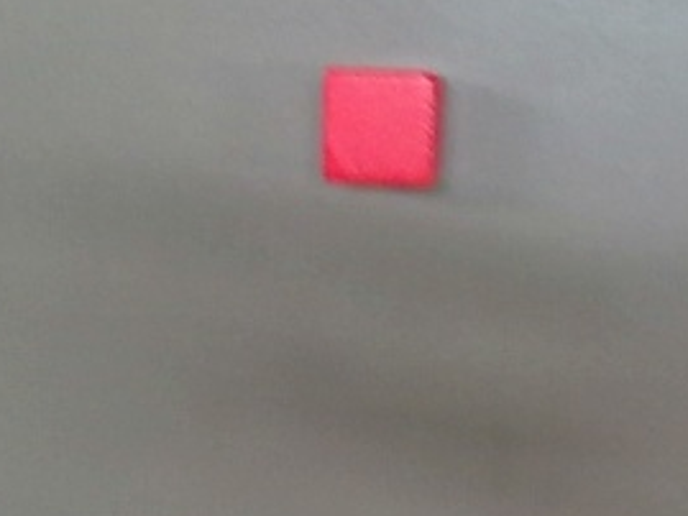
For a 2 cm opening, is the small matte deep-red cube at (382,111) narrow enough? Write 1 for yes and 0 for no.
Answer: 0
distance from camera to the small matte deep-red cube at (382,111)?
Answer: Roughly 42.7 cm.
